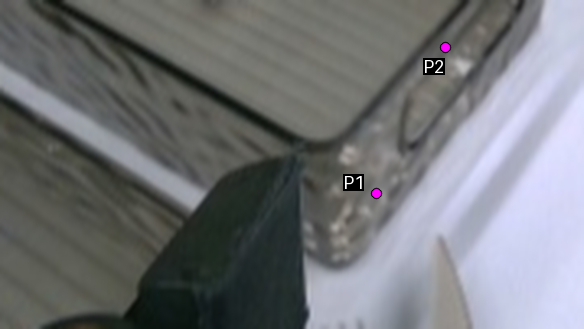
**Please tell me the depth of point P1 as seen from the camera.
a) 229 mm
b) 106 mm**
a

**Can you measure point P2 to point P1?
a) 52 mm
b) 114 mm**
a

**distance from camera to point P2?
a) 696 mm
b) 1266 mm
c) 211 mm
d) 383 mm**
c

